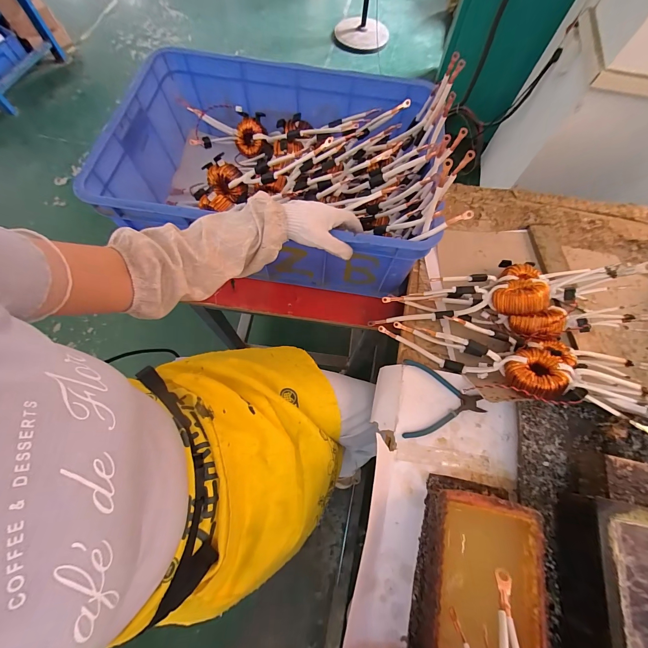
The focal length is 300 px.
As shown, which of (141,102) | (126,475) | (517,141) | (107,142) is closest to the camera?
(126,475)

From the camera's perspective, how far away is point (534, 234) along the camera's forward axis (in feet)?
2.097

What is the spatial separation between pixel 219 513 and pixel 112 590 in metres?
0.179

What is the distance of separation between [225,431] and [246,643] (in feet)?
3.543

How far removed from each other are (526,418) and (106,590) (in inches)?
22.00

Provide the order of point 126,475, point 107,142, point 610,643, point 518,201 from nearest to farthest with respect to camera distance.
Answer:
point 126,475 → point 610,643 → point 107,142 → point 518,201

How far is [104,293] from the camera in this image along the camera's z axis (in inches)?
12.19

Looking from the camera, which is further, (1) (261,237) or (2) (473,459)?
(2) (473,459)

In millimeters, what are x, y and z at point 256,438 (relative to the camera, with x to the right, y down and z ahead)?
(-100, 168, 434)

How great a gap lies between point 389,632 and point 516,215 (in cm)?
77.9

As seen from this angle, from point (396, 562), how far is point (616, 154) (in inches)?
51.66

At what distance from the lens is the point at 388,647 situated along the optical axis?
378mm

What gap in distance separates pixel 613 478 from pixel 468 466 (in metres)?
0.175

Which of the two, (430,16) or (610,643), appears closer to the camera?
(610,643)

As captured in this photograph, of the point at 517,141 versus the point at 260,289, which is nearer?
the point at 260,289

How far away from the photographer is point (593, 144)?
946 millimetres

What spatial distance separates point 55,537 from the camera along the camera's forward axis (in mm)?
171

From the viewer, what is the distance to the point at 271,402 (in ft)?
1.525

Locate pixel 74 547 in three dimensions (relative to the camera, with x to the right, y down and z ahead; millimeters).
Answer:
(-149, 133, 176)

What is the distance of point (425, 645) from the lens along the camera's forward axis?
0.341 m

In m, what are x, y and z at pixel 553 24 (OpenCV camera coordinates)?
(0.908, -1.189, 1.173)

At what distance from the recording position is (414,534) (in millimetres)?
427

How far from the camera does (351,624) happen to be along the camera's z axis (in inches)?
15.04
